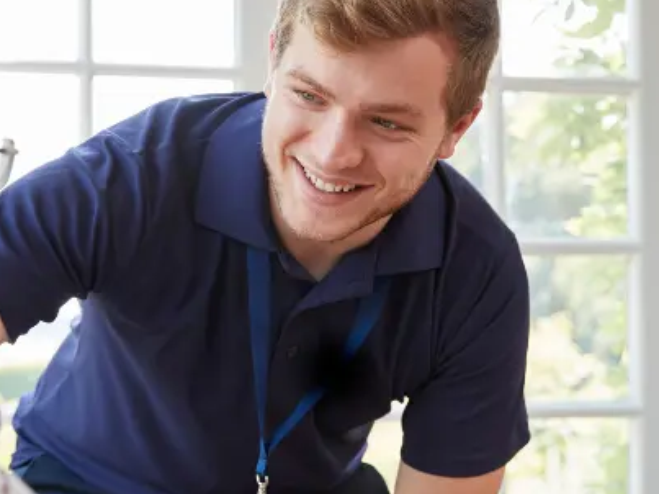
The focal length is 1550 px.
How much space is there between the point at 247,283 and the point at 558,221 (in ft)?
5.24

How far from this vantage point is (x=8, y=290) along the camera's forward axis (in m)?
2.02

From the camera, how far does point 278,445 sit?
2.16 m

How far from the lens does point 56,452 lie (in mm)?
2273

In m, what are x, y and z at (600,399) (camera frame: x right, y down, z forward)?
(0.63, 0.36, 3.61)

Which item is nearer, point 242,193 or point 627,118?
point 242,193

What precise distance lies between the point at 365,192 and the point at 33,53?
4.79 feet

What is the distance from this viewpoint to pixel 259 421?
2.13 metres

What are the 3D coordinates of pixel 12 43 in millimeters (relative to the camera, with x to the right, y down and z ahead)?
(-669, -429, 3281)

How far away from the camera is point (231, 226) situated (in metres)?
2.11

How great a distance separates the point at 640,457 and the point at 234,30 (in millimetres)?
1349

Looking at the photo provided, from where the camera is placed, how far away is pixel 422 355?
2169mm

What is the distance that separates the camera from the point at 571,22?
3.64 metres

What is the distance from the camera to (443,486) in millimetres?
2168

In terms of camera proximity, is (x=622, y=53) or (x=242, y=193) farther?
(x=622, y=53)

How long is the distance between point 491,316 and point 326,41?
49 centimetres

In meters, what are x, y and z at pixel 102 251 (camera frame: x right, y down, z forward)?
(-0.31, 0.01, 2.08)

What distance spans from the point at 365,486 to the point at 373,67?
2.43 ft

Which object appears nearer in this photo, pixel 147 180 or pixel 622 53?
pixel 147 180

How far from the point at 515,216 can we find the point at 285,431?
154 cm

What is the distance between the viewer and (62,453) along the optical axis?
2266 millimetres
